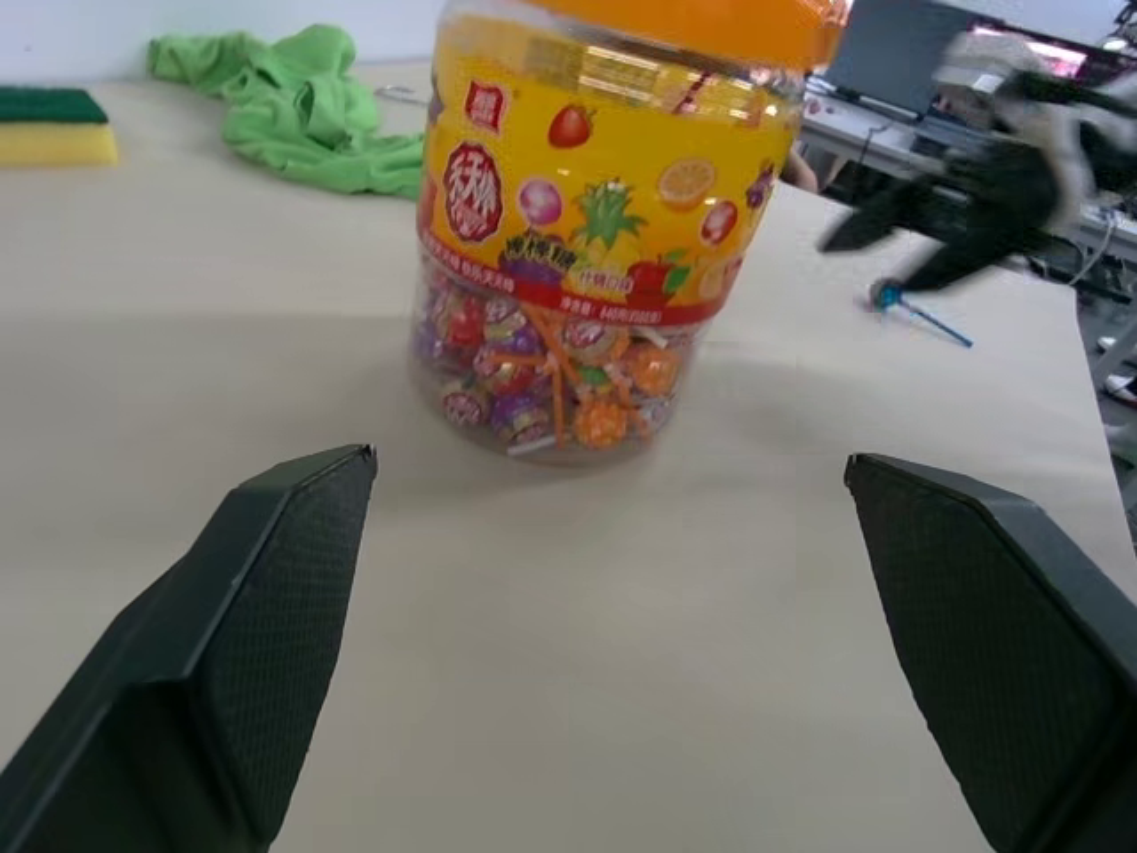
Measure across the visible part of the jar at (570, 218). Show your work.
True span ≈ 12.4 cm
Endpoints: (420, 203), (753, 237)
Span in pixels = √((753 − 420)² + (237 − 203)²) = 335 px
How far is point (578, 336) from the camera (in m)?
0.260
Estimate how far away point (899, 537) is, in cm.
8.9
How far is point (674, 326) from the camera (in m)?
0.255
